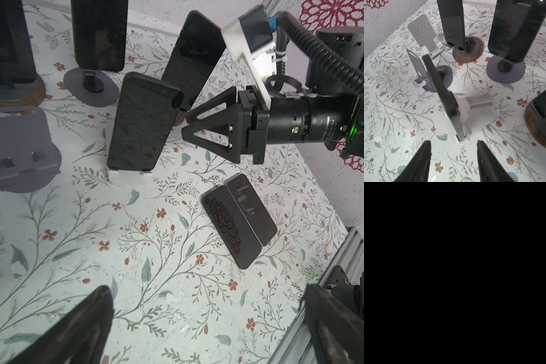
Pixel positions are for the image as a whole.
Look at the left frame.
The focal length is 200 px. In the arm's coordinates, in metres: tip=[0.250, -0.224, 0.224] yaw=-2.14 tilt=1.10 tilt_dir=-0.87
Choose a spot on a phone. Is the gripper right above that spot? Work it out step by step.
Phone: at (142, 123)
Spot straight below the gripper: (119, 308)
Gap right in the image ≈ -0.033 m (as if seen from straight overhead; perspective puts the point's pixel right of the landing spot)
Gap up in the image ≈ 0.190 m
Image right, in the arm's axes = (cos(yaw), sin(yaw)) = (cos(-2.14), sin(-2.14)) = (-0.539, -0.842)
Image up, in the arm's axes = (-sin(yaw), cos(yaw)) = (0.842, -0.539)
Move = gap right * image right + gap up * image up = -0.033 * (-0.539, -0.842) + 0.190 * (0.842, -0.539) = (0.178, -0.075) m
New position = tip + move = (0.250, -0.224) + (0.178, -0.075) = (0.428, -0.299) m
Distance to move = sqrt(0.178^2 + (-0.075)^2) = 0.193 m
Lined up (within 0.02 m)? 0.193 >= 0.02, so no
